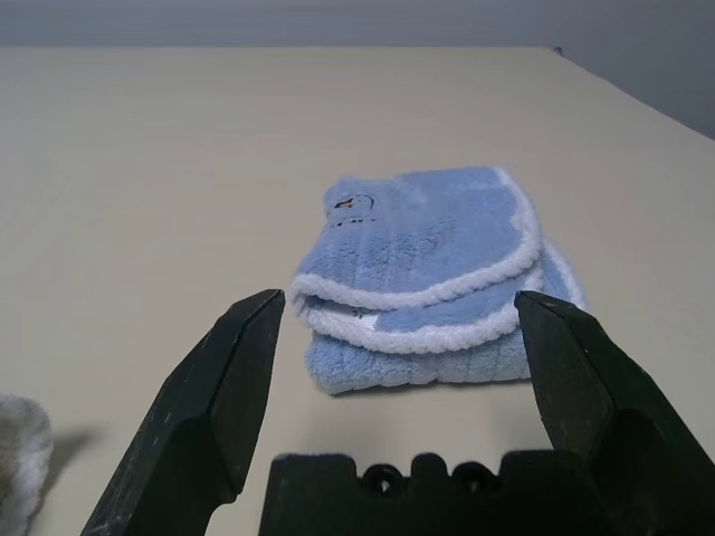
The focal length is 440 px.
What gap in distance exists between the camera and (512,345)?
0.171m

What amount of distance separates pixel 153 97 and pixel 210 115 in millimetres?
126

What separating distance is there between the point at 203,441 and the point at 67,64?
90.4 cm

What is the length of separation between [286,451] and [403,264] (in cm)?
9.0

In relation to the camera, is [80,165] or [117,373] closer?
[117,373]

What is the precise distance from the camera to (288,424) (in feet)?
0.578

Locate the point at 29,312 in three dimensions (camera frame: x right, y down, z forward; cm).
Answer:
(-17.1, 2.3, 23.2)

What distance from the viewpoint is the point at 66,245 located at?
0.945ft

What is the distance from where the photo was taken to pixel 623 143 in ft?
1.474

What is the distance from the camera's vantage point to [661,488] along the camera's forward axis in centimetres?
7.0

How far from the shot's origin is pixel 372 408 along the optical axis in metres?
0.182

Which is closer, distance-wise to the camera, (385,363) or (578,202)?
(385,363)

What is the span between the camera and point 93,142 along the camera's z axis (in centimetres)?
45.4

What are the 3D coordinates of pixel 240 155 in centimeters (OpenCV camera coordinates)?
(-10.6, -10.8, 41.9)

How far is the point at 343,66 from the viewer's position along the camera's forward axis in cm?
74.5

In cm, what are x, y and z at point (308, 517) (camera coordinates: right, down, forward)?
(-0.6, 3.2, 5.7)

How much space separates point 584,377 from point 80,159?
464 millimetres

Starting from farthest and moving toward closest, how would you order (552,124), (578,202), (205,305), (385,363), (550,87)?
(550,87) → (552,124) → (578,202) → (205,305) → (385,363)

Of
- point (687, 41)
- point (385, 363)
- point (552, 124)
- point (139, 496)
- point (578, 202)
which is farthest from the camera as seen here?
point (687, 41)

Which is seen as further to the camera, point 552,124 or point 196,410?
point 552,124

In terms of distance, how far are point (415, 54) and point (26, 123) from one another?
657mm

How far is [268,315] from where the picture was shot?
0.369ft

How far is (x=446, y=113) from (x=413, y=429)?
0.445 meters
